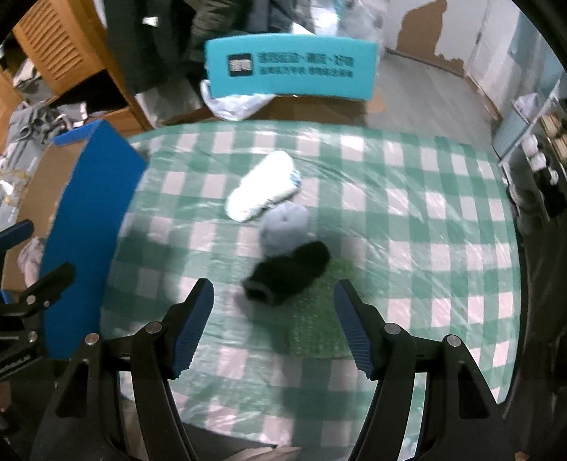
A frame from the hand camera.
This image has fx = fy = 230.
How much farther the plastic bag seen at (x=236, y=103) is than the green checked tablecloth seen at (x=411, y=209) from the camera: 15.5 centimeters.
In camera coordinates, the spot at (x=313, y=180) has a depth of 27.6 centimeters.
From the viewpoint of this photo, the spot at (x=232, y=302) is 23.4 centimeters away.
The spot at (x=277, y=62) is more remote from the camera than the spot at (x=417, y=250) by 10.9 centimeters.
